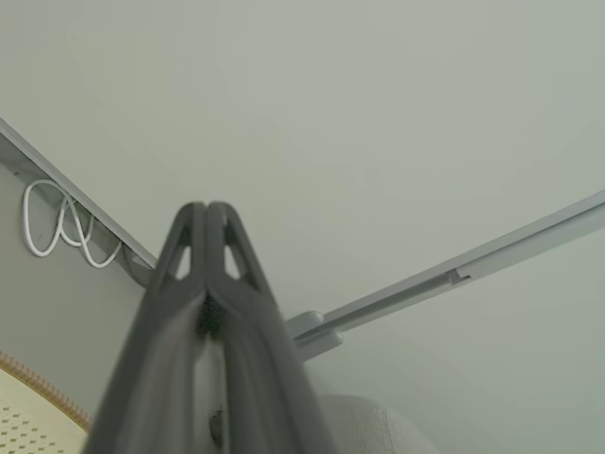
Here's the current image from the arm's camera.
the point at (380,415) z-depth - 0.714 metres
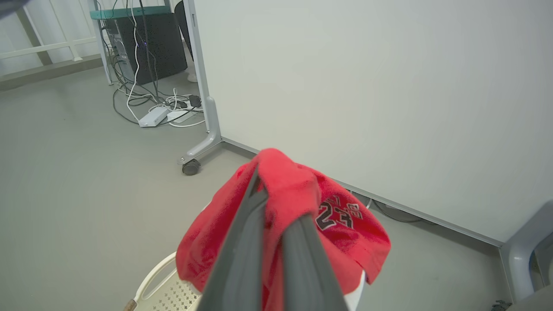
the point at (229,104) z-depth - 0.756 metres
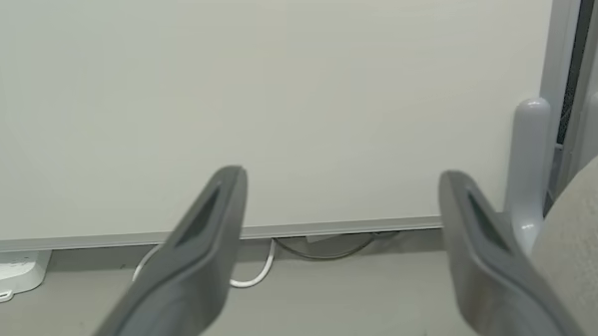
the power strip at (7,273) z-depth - 0.718 metres
